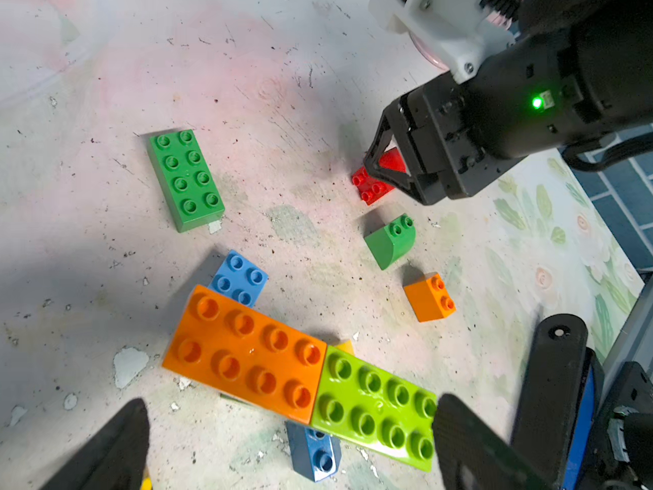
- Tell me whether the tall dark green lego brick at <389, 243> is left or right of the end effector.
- The answer is right.
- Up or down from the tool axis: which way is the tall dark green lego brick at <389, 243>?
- It's down in the gripper's frame.
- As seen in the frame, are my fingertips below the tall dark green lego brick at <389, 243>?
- Yes.
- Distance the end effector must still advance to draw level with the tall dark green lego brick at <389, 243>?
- 0.177 meters forward.
